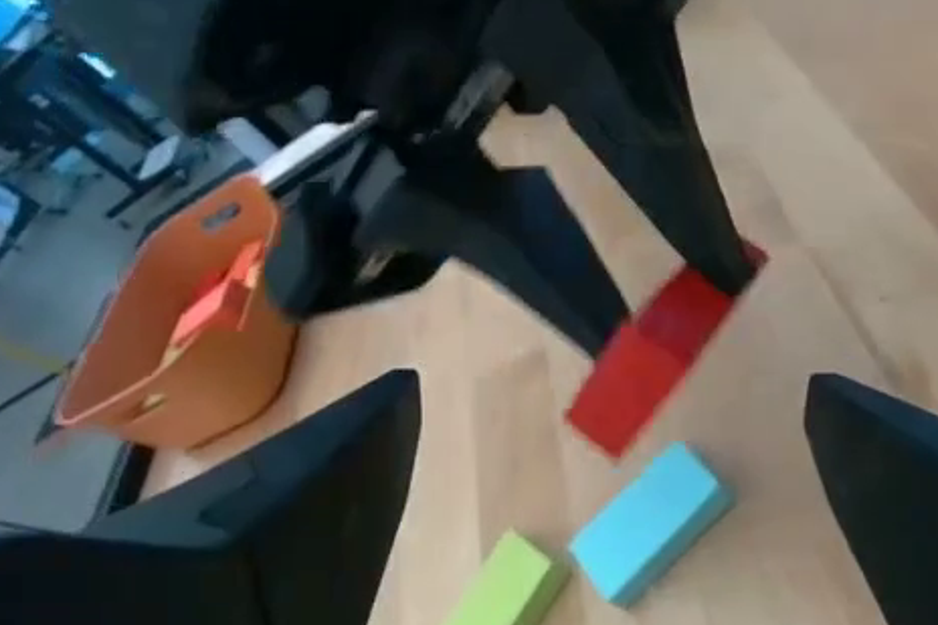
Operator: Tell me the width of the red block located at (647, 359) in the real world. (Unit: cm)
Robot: The red block located at (647, 359): about 1.7 cm.
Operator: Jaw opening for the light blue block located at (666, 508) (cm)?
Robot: It's about 3.1 cm across.
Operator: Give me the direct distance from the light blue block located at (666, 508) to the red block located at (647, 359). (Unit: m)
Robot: approx 0.131 m
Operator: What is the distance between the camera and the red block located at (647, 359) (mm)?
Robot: 135 mm, roughly.
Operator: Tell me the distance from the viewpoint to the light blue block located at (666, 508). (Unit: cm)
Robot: Maybe 24.6 cm.
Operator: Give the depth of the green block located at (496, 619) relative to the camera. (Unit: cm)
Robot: I'd say 25.6 cm.
